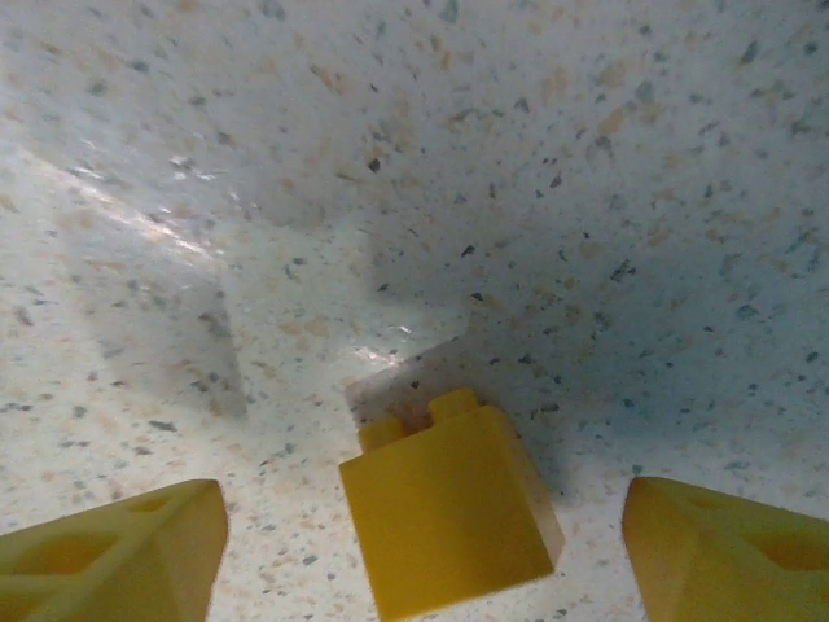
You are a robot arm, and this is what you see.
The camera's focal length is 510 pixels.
Measured sideways from the fingers, the position of the yellow brick at (448, 517) is 4 mm right.
